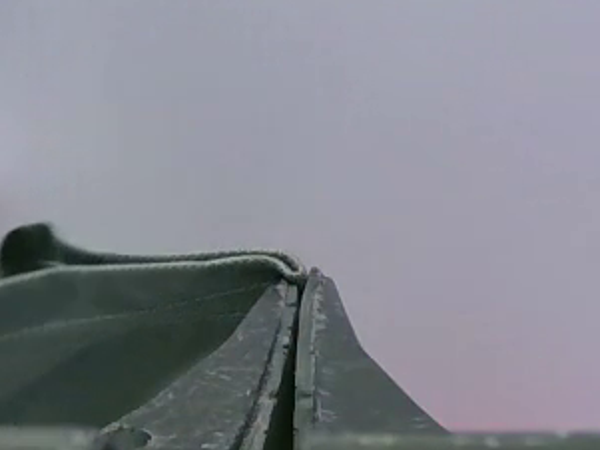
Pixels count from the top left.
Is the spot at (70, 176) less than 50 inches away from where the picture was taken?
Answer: yes
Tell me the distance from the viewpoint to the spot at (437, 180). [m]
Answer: 0.702
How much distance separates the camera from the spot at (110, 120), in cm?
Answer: 85.2
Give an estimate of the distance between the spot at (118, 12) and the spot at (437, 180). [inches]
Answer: 14.5
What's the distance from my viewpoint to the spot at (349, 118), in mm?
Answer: 720
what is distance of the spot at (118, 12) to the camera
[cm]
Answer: 79.7
